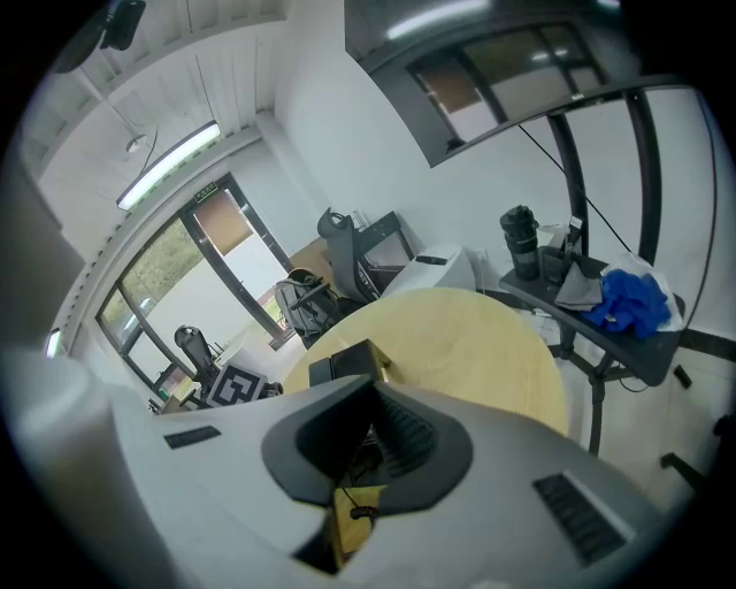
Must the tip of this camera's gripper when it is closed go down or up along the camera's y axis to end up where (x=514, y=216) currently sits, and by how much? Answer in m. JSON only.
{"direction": "up", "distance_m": 0.220}

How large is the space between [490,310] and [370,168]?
1.229 m

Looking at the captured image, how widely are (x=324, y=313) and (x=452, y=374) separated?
816 mm

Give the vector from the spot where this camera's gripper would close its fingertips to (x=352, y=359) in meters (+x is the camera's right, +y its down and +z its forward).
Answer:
(-0.020, 0.046, 0.131)

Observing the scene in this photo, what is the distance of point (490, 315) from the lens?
259mm

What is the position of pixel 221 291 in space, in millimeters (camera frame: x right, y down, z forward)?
(-2074, 9, 1955)

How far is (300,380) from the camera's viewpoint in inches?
15.50

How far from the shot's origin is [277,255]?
222.5 cm

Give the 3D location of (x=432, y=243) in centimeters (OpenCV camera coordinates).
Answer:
(43.5, -33.5, 114.7)

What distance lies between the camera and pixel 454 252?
91.1 centimetres

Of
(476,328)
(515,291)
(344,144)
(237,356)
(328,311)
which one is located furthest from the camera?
(237,356)

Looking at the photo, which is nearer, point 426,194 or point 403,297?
point 403,297

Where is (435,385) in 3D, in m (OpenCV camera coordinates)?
(0.092, 0.136, 0.221)

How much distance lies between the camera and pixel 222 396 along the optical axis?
14.8cm

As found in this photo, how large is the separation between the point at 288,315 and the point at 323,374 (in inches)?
32.67

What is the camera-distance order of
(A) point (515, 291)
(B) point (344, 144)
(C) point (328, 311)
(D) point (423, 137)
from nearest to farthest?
1. (A) point (515, 291)
2. (D) point (423, 137)
3. (C) point (328, 311)
4. (B) point (344, 144)

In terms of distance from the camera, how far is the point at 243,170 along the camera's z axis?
1644 millimetres

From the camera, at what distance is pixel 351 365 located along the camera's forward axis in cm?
23.3

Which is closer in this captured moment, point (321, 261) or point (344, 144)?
point (344, 144)

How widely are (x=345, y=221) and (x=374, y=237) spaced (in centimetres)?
28.6

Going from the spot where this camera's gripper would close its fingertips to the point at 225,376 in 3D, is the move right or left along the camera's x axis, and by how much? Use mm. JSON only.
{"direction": "left", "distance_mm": 173}

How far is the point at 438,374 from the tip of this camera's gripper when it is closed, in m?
0.182

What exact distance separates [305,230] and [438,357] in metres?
2.291

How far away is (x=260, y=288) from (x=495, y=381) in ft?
8.772

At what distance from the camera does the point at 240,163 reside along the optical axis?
63.08 inches

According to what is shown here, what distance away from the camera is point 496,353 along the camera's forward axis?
20.5cm

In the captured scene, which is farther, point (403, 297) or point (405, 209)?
point (405, 209)
